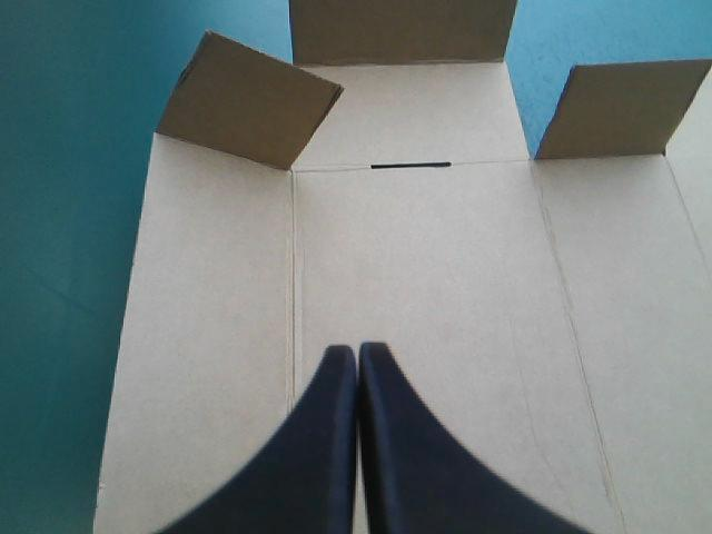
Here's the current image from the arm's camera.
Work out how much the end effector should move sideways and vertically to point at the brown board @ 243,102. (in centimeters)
7.1cm left and 2.8cm up, roughly.

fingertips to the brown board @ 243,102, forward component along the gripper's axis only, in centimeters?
Roughly 27.1cm ahead of the tips.

